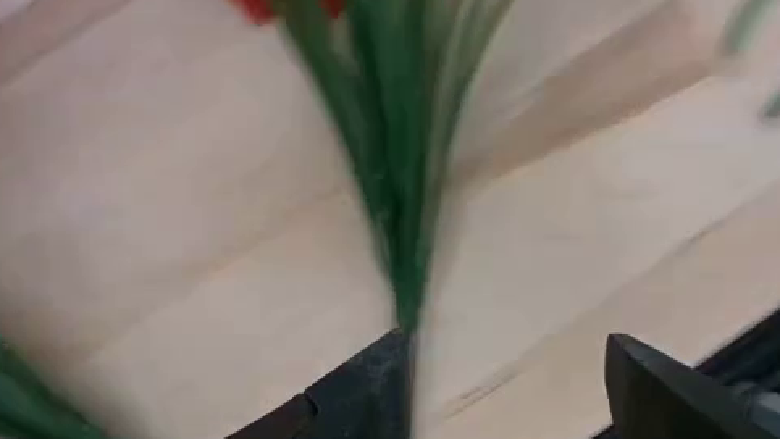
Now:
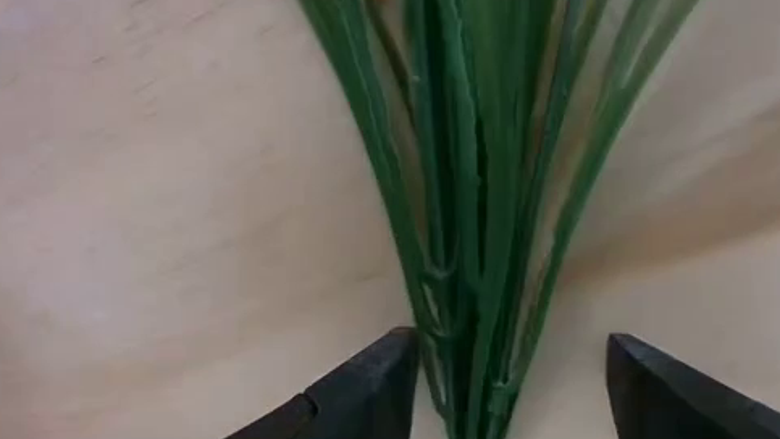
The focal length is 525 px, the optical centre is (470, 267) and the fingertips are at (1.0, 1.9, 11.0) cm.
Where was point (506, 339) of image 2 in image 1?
[419, 213]
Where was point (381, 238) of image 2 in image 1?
[334, 171]
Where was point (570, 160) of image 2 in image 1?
[443, 115]
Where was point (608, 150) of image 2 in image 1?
[460, 109]
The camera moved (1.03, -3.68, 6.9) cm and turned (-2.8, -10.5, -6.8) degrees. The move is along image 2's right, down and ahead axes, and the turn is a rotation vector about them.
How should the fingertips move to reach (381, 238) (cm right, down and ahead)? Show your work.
Same point in image 1: (334, 171)
Lens distortion: small
Corrected for the turn = (334, 171) rotated by (2.8, 10.5, 6.8) degrees = (445, 138)
Disparity in y = 138 - 238 = -100 px
Pixels from centre = 138 - 267 = -129 px
Depth = (focal length * move down - pixels from centre * move ahead) / disparity = (525 * (-3.68) - (-129) * 6.9) / (-100) = (-1932 - (-890.1)) / (-100) = -1041.9 / (-100) = 10.4 cm
Right of the camera = (x - centre x) * depth / focal length = (381 - 470) * 10.4 / 525 = -1.8 cm
Down from the camera = (y - centre y) * depth / focal length = (238 - 267) * 10.4 / 525 = -0.6 cm
From the fingertips = (right, down, depth) - fingertips = (-1.8, -0.6, 10.4) - (1.0, 1.9, 11.0) = (-2.8, -2.5, -0.6) cm
Would closing now pinch that exact spot? no
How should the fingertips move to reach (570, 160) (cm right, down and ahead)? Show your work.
Same point in image 1: (443, 115)
Lens distortion: small
Corrected for the turn = (443, 115) rotated by (2.8, 10.5, 6.8) degrees = (560, 89)
Disparity in y = 89 - 160 = -71 px
Pixels from centre = 89 - 267 = -178 px
Depth = (focal length * move down - pixels from centre * move ahead) / disparity = (525 * (-3.68) - (-178) * 6.9) / (-71) = (-1932 - (-1228.2)) / (-71) = -703.8 / (-71) = 9.9 cm
Right of the camera = (x - centre x) * depth / focal length = (570 - 470) * 9.9 / 525 = 1.9 cm
Down from the camera = (y - centre y) * depth / focal length = (160 - 267) * 9.9 / 525 = -2.0 cm
From the fingertips = (right, down, depth) - fingertips = (1.9, -2.0, 9.9) - (1.0, 1.9, 11.0) = (0.9, -3.9, -1.1) cm
Would closing now pinch that exact spot? no
